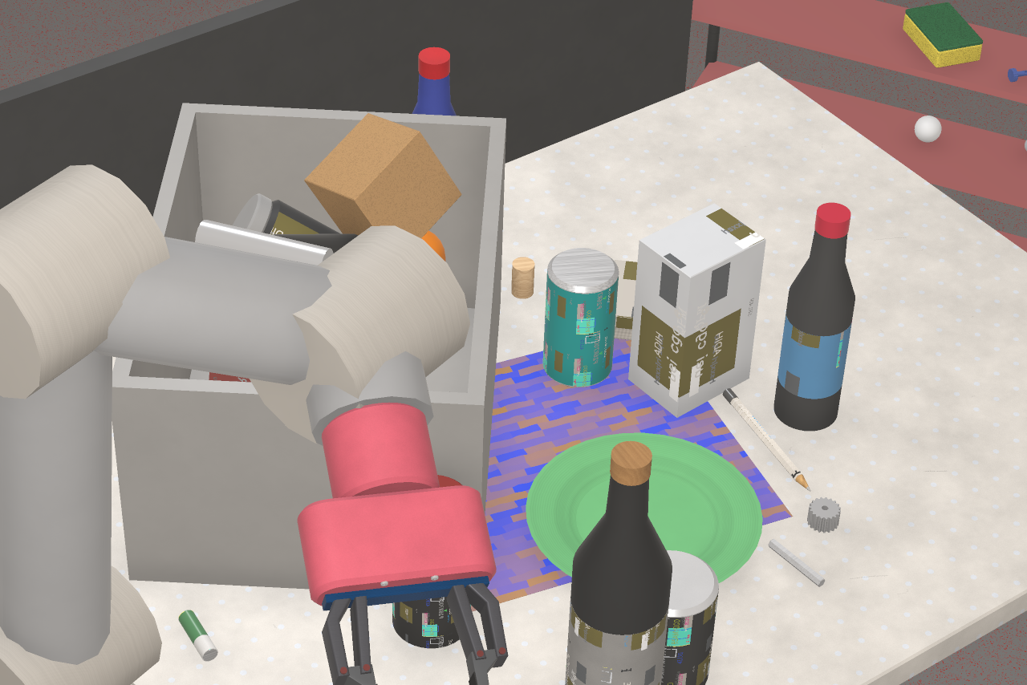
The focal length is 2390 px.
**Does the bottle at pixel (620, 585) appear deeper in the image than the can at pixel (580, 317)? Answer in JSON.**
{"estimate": false}

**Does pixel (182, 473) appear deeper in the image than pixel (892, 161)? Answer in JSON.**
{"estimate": false}

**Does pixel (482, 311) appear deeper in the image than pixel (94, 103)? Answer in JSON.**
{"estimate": false}

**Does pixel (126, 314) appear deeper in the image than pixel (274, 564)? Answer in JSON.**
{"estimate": false}

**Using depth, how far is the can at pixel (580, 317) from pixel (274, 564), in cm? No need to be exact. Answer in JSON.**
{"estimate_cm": 38}

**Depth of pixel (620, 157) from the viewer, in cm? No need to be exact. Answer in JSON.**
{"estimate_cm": 255}

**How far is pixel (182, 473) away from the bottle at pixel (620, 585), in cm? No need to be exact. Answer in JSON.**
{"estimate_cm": 40}

